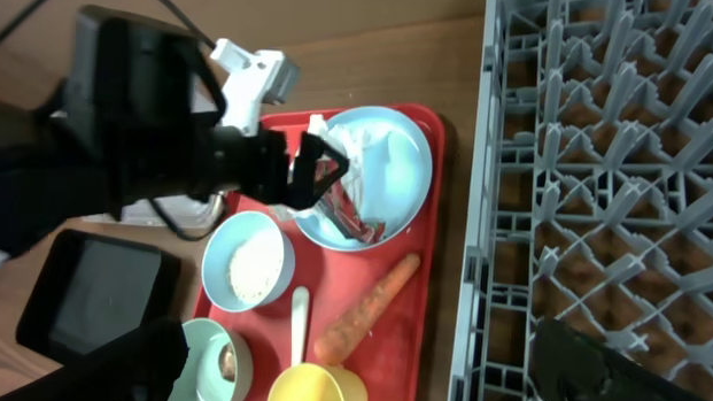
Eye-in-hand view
Input: The spot at [289, 277] — depth? No need to be exact. Don't use digits.
Output: forty-four centimetres
Input: Which is further off, the spot at [403, 193] or the spot at [107, 307]?
Output: the spot at [107, 307]
Input: Of the two, the spot at [699, 293] and the spot at [111, 83], which one is farther back?
Output: the spot at [699, 293]
Input: Which is nearest the camera out of the spot at [179, 220] and the spot at [334, 206]?
Output: the spot at [334, 206]
Input: distance the spot at [334, 206] and the spot at [699, 293]
No need to be exact. Don't use digits.
Output: thirty-two centimetres
